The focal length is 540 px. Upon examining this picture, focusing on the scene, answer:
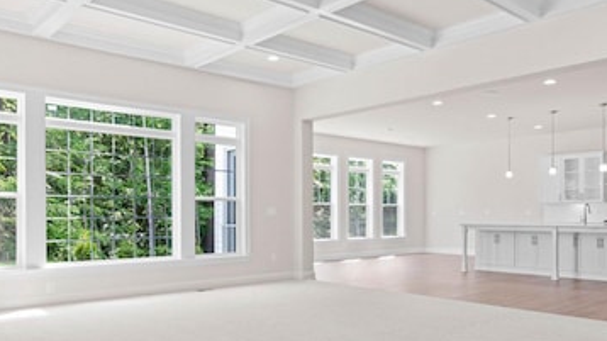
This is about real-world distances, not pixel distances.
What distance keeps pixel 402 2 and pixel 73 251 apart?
4529 millimetres

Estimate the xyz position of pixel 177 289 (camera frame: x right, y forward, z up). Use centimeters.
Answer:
(-159, 682, -150)

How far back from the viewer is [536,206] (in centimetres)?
1178

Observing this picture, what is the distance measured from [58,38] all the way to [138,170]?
5.82 feet

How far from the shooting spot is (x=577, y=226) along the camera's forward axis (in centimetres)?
822

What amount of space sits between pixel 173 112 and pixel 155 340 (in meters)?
3.50

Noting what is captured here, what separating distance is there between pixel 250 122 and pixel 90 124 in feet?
7.12

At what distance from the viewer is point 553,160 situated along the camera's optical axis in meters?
11.1

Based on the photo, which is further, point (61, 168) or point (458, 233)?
point (458, 233)

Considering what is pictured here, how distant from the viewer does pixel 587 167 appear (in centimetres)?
1073

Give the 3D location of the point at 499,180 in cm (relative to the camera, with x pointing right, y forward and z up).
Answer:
(455, 1246, -24)

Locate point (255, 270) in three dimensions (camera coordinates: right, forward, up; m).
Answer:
(-0.68, 7.70, -1.43)

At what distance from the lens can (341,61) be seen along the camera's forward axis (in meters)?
6.93

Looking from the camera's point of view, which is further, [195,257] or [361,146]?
[361,146]

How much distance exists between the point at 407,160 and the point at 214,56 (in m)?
7.98

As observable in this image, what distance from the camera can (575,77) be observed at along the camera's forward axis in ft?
22.3

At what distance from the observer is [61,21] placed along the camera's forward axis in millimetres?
5402

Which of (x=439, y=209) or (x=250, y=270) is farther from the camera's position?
(x=439, y=209)

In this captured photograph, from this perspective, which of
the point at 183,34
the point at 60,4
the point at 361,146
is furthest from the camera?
the point at 361,146

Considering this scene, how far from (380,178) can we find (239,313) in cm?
793

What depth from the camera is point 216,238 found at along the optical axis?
299 inches

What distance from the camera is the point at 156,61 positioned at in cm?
686

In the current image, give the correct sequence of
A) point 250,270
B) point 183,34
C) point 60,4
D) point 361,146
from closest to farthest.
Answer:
point 60,4 → point 183,34 → point 250,270 → point 361,146
